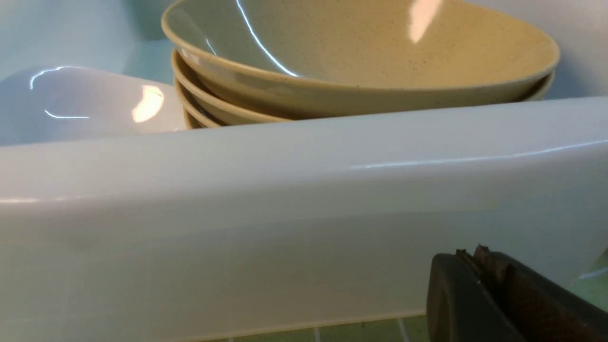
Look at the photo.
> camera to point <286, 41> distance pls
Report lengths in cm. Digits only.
35
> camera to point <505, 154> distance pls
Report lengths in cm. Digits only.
15
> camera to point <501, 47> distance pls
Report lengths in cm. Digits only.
27
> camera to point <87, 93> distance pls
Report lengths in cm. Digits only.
31
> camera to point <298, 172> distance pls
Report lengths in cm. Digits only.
14
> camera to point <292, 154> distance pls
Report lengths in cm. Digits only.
14
